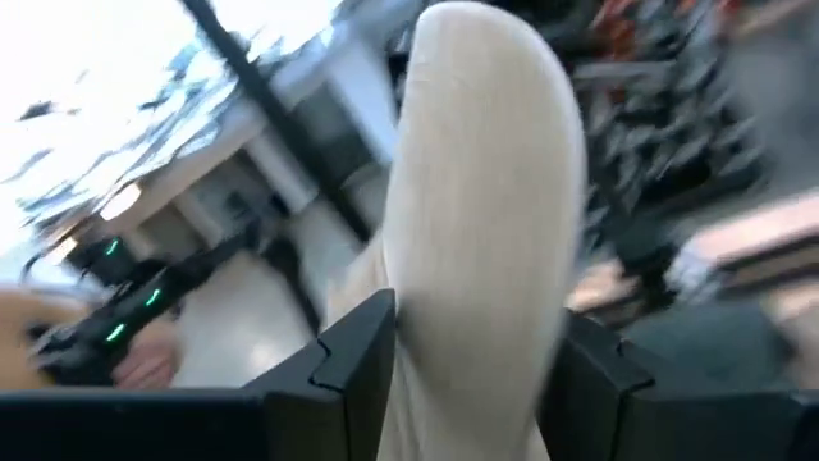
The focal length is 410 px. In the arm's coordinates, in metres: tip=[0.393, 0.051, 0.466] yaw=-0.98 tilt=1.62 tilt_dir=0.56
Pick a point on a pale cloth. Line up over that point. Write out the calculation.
Pale cloth: at (480, 206)
Spot straight below the gripper: (451, 303)
Gap right in the picture ≈ 0.019 m
Gap up in the picture ≈ -0.011 m, after correcting for the viewing angle (in raw pixels, the point is above the landing spot)
Picture right, in the arm's axes = (cos(yaw), sin(yaw)) = (cos(-0.98), sin(-0.98)) = (0.557, -0.830)
Picture up, in the arm's axes = (-sin(yaw), cos(yaw)) = (0.830, 0.557)
Move = gap right × picture right + gap up × picture up = 0.019 × (0.557, -0.830) + (-0.011) × (0.830, 0.557) = (0.001, -0.022) m
Target = tip + move = (0.393, 0.051) + (0.001, -0.022) = (0.394, 0.029) m
Distance to move = √(0.001² + (-0.022)²) = 0.022 m
Lined up to begin with (within 0.02 m)? 0.022 ≥ 0.02, so no
